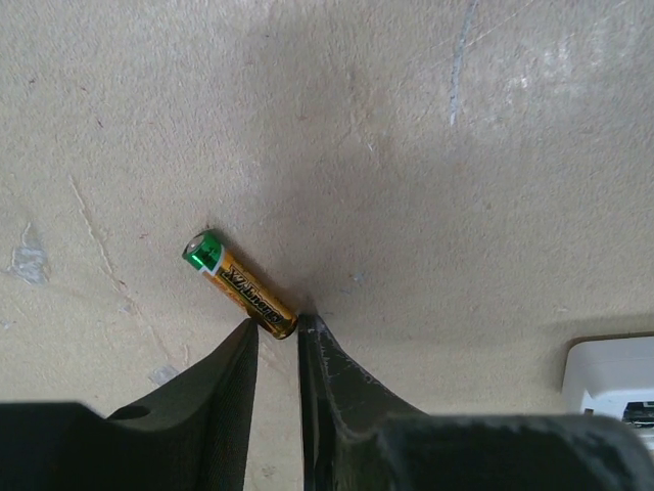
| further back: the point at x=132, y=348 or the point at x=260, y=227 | point at x=132, y=348 |
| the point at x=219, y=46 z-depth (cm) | 9.5 |
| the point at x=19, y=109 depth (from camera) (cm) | 10.8 |
